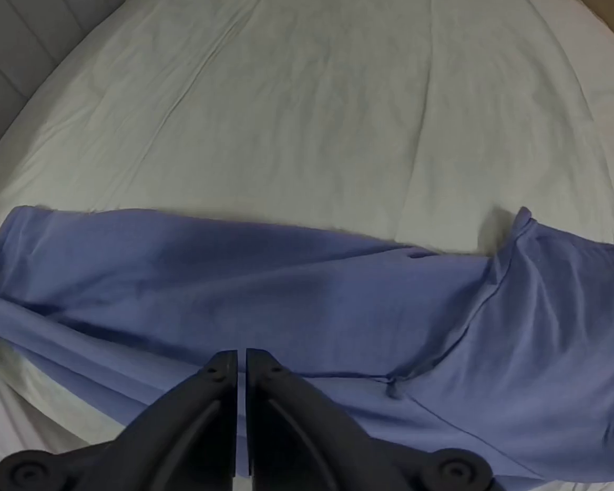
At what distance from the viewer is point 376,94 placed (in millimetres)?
258

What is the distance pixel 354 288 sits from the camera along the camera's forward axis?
186 mm

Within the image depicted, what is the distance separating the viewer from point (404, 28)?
0.304 m

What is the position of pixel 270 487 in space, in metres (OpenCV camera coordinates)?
(-0.007, 0.081, 0.079)

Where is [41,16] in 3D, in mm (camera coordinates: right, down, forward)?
(-637, -602, 387)

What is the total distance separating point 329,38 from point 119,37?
19.01 inches

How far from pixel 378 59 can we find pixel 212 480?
0.360 m

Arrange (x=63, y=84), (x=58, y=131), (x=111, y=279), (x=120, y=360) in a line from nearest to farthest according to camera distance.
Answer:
(x=120, y=360)
(x=111, y=279)
(x=58, y=131)
(x=63, y=84)

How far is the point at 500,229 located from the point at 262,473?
21.0 centimetres

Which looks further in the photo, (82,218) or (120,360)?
(82,218)

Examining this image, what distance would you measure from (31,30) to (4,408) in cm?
83.1

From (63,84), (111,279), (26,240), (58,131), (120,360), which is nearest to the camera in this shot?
(120,360)

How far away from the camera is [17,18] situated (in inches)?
12.60

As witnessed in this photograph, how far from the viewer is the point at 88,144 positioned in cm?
29.2

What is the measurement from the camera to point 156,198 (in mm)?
239

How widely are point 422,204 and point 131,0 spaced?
101.9 cm

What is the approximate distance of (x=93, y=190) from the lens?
0.841ft

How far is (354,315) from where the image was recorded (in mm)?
180

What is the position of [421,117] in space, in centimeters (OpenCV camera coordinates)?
(10.7, -11.0, 24.2)

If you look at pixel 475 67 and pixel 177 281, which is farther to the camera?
pixel 475 67

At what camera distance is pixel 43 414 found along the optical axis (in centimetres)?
16.3

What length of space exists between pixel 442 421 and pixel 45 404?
0.996 ft

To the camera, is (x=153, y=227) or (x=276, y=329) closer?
(x=276, y=329)
